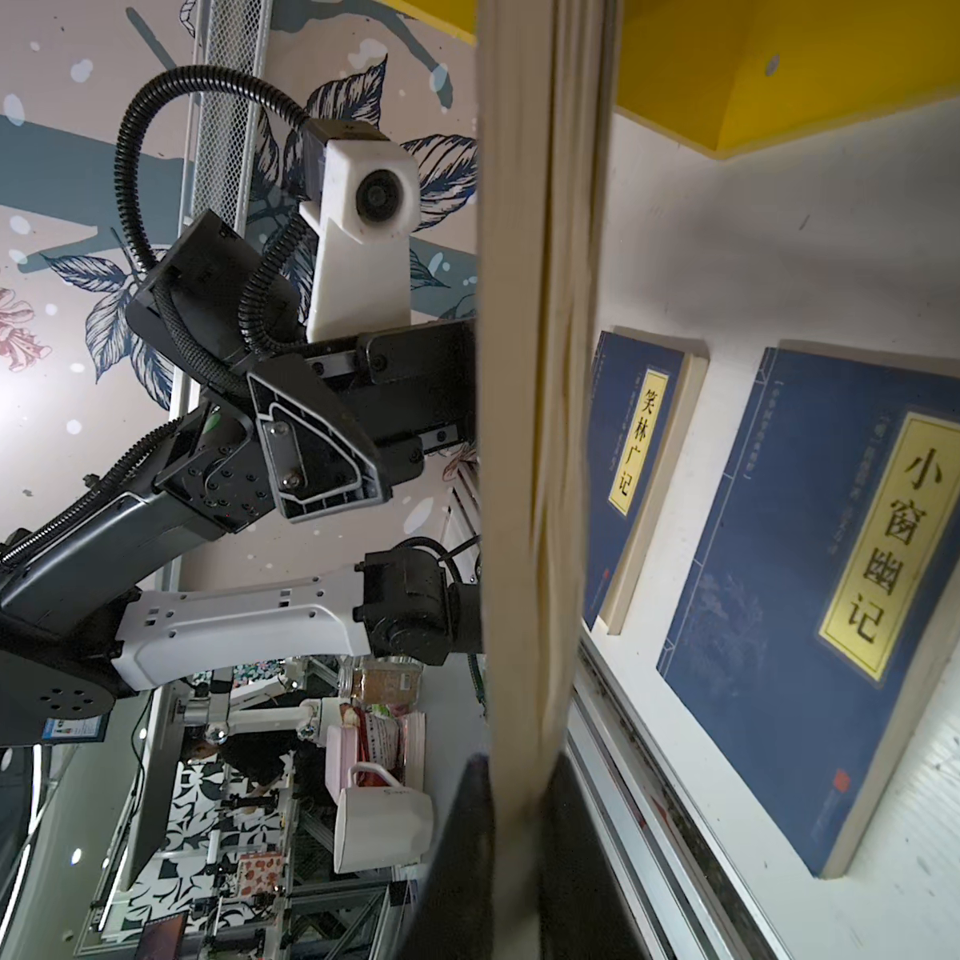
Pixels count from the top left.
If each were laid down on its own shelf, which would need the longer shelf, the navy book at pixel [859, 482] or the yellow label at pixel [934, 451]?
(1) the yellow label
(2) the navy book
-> 2
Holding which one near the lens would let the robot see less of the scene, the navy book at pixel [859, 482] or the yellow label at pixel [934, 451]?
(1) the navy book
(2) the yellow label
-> 1
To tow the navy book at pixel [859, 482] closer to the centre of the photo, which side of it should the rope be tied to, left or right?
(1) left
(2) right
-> 1
